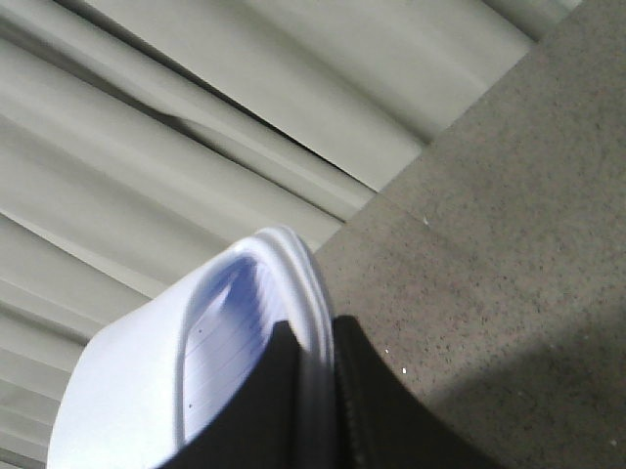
Which one's nearer, the point at 36,399 or the point at 141,143?
the point at 141,143
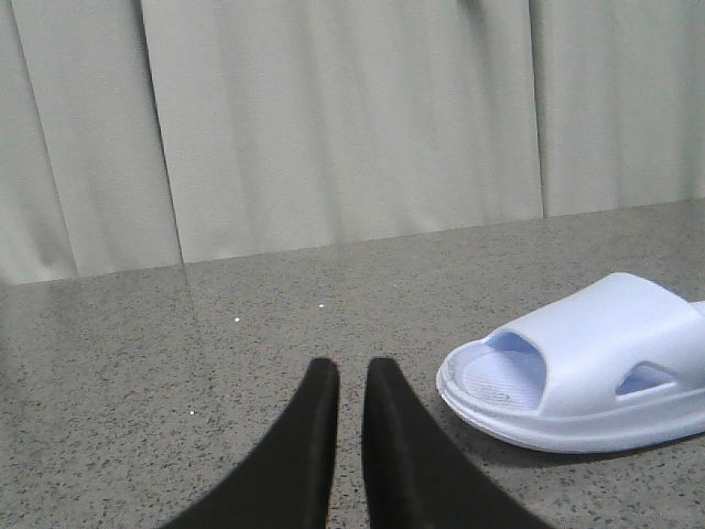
Which one's nearer, the point at 530,278 or the point at 596,53?
the point at 530,278
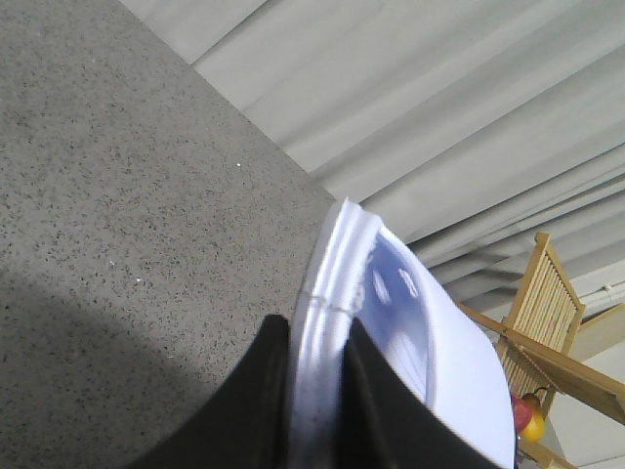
Which one's nearer, the point at 181,216 or the point at 402,393?
the point at 402,393
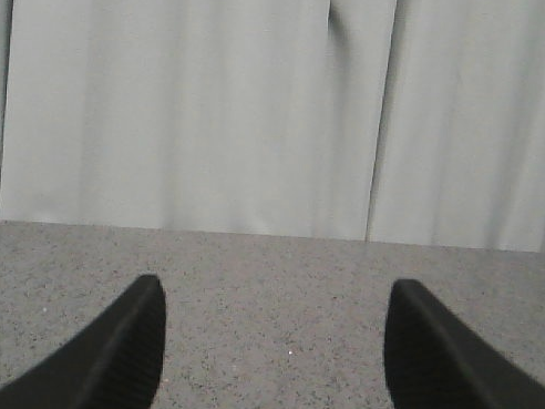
Which one's nearer, the point at 540,221 or the point at 325,75?
the point at 325,75
